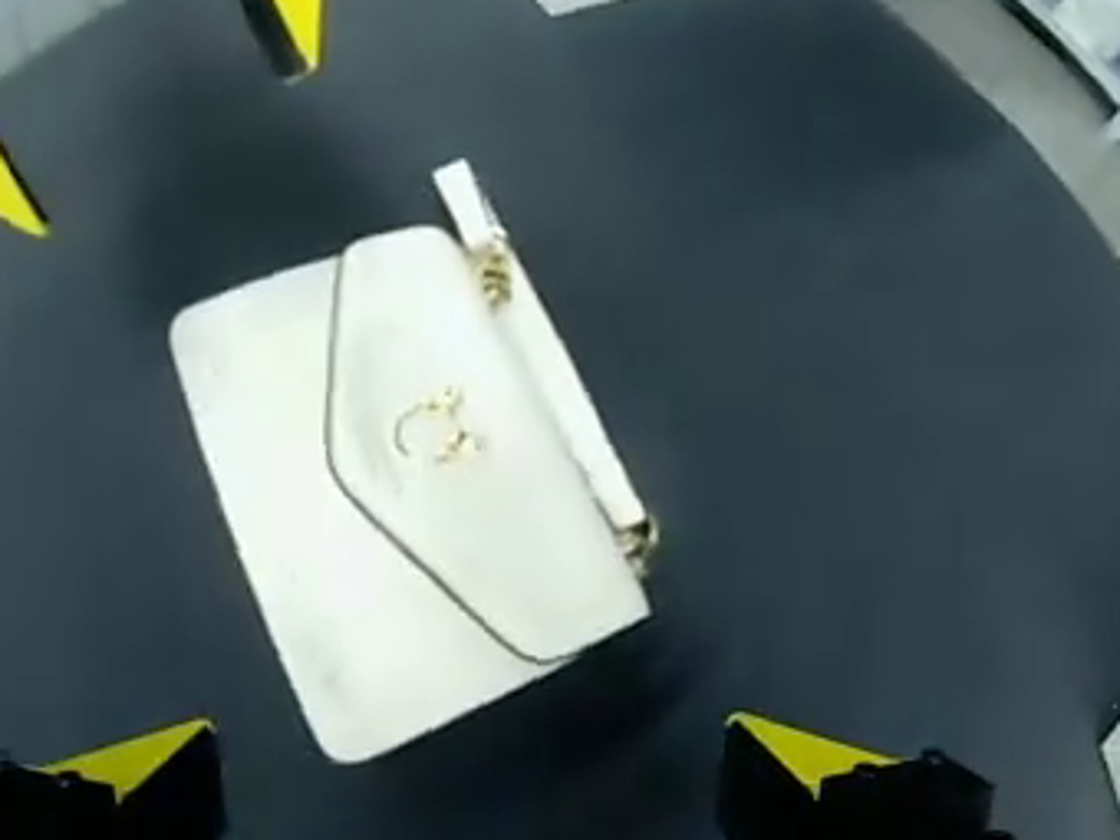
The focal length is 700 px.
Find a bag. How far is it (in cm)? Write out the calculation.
Pixel: (416, 482)
Opposite edges: (239, 552), (547, 411)
Span in the image = √((547 - 239)² + (552 - 411)²) = 339 px
True span ≈ 13.0 cm
Depth = focal length · true span / span in the image = 700 · 13.0 / 339 = 26.8 cm
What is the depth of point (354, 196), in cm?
36.7
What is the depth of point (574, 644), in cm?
23.9
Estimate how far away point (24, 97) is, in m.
0.426
